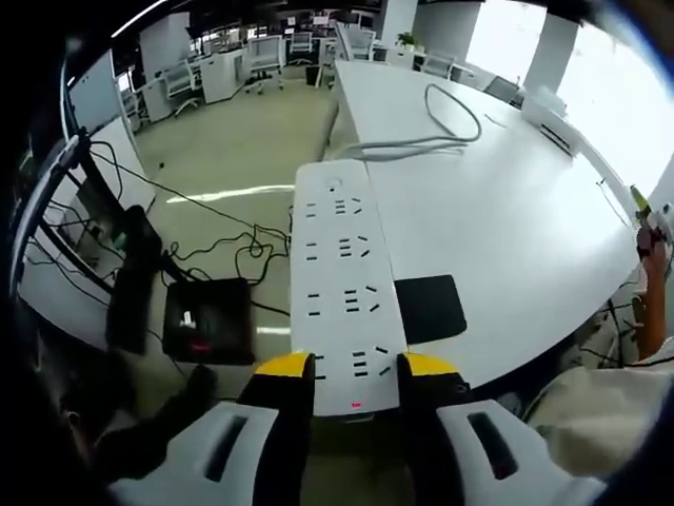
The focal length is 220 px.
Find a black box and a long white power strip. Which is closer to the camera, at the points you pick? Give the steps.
Black box: at (206, 319), depth ≈ 75.0 cm
Long white power strip: at (342, 279), depth ≈ 15.2 cm
Compare the depths: 15.2 < 75.0
Closer to the camera: long white power strip
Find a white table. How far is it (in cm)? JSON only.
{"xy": [507, 221], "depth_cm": 22.8}
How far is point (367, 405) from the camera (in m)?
0.107
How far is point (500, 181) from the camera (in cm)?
28.0
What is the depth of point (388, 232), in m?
0.194
